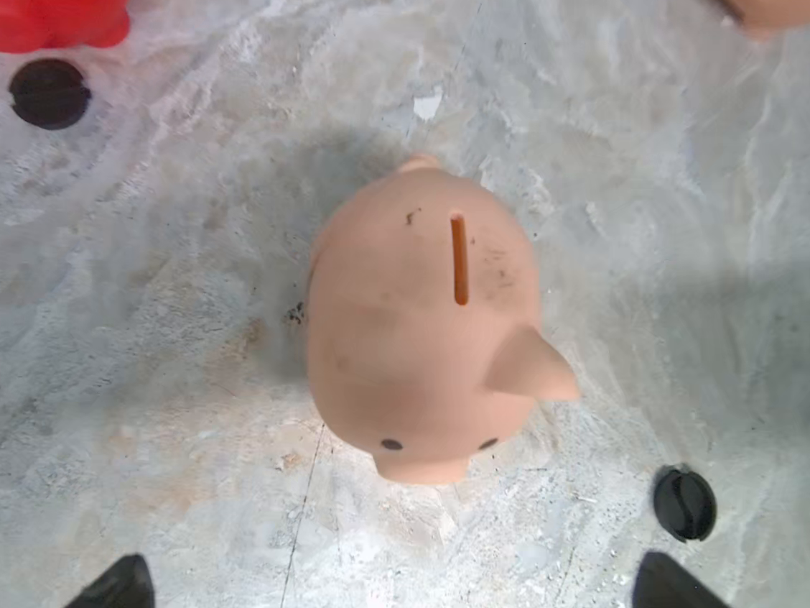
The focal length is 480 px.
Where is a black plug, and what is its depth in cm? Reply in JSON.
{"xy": [50, 93], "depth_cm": 25.0}
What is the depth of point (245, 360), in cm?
24.7
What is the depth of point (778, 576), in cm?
27.9
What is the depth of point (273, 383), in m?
0.247
